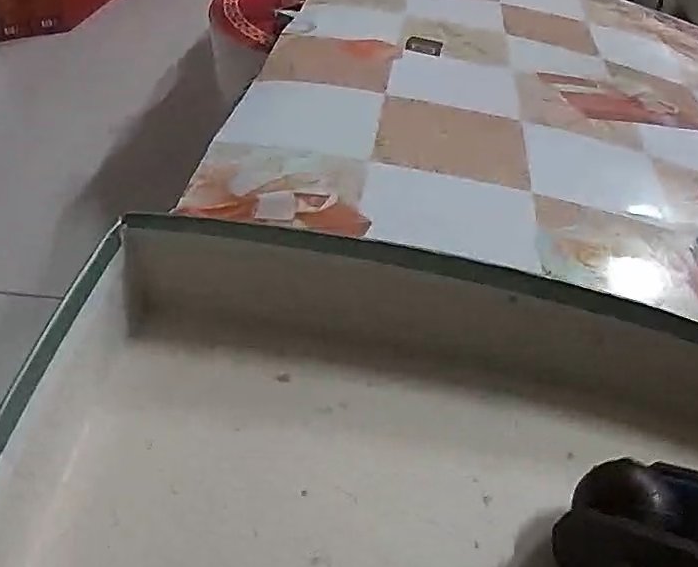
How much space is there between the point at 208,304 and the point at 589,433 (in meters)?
0.113

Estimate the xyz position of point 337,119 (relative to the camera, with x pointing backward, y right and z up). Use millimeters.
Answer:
(-274, -4, 75)

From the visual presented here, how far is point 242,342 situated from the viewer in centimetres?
17.3

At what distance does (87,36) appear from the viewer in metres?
1.806

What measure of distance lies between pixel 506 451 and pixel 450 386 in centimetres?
2.4

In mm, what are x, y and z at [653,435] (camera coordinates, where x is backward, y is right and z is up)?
(-161, 90, -39)

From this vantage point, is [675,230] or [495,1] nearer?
[675,230]

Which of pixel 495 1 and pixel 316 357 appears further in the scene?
pixel 495 1

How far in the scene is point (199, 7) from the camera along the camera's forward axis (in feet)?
6.449

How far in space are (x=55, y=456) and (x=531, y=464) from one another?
121mm

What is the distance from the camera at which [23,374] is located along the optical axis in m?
0.123

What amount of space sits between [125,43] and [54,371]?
74.40 inches

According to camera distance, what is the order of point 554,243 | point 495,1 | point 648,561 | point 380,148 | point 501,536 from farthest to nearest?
1. point 495,1
2. point 380,148
3. point 554,243
4. point 501,536
5. point 648,561

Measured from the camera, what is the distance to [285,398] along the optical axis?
0.160 meters

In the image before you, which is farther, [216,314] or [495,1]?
[495,1]

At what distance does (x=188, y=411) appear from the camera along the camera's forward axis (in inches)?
6.13

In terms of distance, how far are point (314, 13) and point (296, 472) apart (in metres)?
0.322

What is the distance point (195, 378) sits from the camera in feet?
0.536

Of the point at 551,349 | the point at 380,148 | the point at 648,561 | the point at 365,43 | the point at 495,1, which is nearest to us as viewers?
the point at 648,561

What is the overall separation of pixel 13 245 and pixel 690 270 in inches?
44.91

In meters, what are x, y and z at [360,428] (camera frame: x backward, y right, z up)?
(-0.155, 0.003, -0.037)

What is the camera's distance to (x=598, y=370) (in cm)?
16.2

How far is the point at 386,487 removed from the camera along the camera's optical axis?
0.469ft
